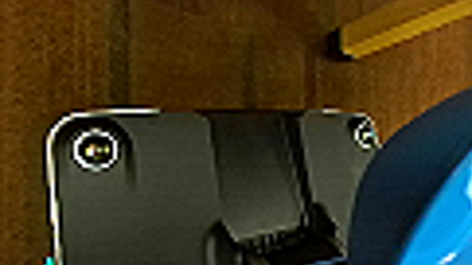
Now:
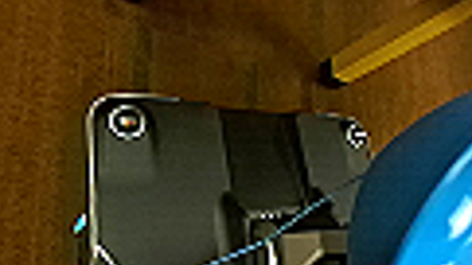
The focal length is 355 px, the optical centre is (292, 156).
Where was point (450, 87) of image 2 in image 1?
[467, 54]
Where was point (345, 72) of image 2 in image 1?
[354, 48]
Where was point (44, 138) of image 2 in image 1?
[7, 140]
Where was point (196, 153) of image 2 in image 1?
[181, 179]
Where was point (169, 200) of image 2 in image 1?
[150, 239]
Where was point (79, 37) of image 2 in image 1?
[41, 11]
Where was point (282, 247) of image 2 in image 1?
out of view
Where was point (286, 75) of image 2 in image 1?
[288, 49]
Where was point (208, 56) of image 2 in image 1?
[198, 29]
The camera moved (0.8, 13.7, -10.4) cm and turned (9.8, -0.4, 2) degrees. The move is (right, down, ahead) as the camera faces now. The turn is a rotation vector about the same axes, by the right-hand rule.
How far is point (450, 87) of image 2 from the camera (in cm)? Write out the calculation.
Same point in image 1: (467, 54)
Lens distortion: small
With the camera's turn undone = (467, 54) rotated by (-9.8, 0.4, -2) degrees = (461, 111)
Disparity in y = 111 - 87 = 24 px
Pixels from centre = 111 - 156 = -45 px
Depth = (focal length * move down - pixels from centre * move ahead) / disparity = (355 * 13.7 - (-45) * (-10.4)) / 24 = (4863.5 - 468) / 24 = 4395.5 / 24 = 183.1 cm
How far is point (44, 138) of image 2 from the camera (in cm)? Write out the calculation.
Same point in image 1: (7, 140)
Lens distortion: small
With the camera's turn undone = (7, 140) rotated by (-9.8, 0.4, -2) degrees = (9, 211)
Disparity in y = 211 - 138 = 73 px
Pixels from centre = 211 - 156 = 55 px
Depth = (focal length * move down - pixels from centre * move ahead) / disparity = (355 * 13.7 - 55 * (-10.4)) / 73 = (4863.5 - (-572)) / 73 = 5435.5 / 73 = 74.5 cm
